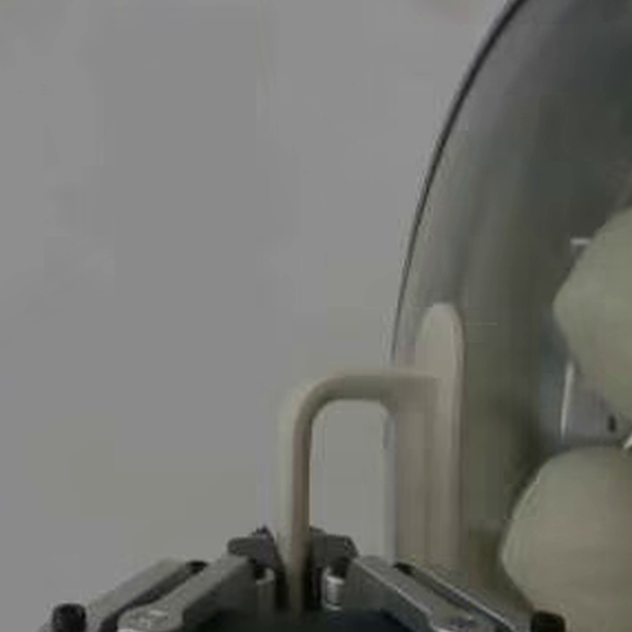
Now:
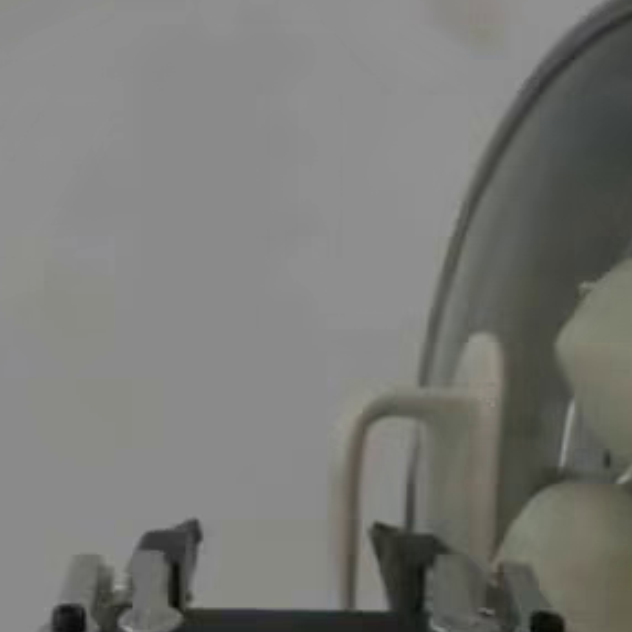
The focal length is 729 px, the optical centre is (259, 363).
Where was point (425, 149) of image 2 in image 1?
[393, 116]
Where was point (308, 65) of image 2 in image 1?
[265, 38]
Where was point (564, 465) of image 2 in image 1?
[565, 432]
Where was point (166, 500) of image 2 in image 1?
[156, 502]
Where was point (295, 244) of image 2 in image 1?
[266, 226]
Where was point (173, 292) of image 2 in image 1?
[145, 286]
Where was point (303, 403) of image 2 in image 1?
[289, 389]
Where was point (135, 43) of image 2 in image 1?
[83, 29]
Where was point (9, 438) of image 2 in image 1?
out of view
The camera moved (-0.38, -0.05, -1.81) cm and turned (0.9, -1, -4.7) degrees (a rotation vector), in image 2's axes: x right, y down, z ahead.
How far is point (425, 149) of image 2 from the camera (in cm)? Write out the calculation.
Same point in image 1: (393, 116)
Lens distortion: small
Corrected for the turn = (393, 116) rotated by (-0.9, 1, 4.7) degrees = (425, 140)
Parallax in y = 140 - 149 = -9 px, too small to triangulate
Depth by eye ≈ 51.7 cm
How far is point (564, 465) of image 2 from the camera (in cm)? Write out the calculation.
Same point in image 1: (565, 432)
Lens distortion: small
Corrected for the turn = (565, 432) rotated by (-0.9, 1, 4.7) degrees = (573, 470)
Parallax in x = 573 - 564 = 9 px, too small to triangulate
Depth by eye ≈ 31.9 cm
